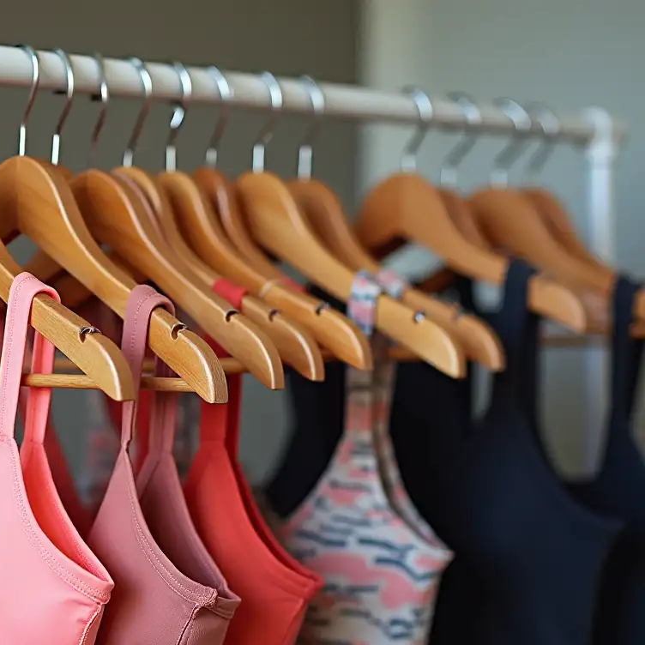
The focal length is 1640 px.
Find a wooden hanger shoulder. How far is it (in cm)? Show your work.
Location: (169, 273)
Edges: (75, 177), (281, 384)
Size in the image = sqrt((281 - 75)^2 + (384 - 177)^2) = 292 px
True size ≈ 24.4 cm
Depth = focal length * true size / size in the image = 1640 * 24.4 / 292 = 137.0 cm
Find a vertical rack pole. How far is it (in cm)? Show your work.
Location: (606, 252)
Edges: (591, 471), (604, 110)
Size in the image = sqrt((604 - 591)^2 + (471 - 110)^2) = 361 px
True size ≈ 40.3 cm
Depth = focal length * true size / size in the image = 1640 * 40.3 / 361 = 183.1 cm
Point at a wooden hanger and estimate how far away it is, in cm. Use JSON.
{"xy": [72, 250], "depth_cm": 132.3}
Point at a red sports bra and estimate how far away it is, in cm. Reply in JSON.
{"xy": [255, 588], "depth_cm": 136.0}
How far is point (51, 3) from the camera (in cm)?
214.1
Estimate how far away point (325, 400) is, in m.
1.670
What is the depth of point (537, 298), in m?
1.552
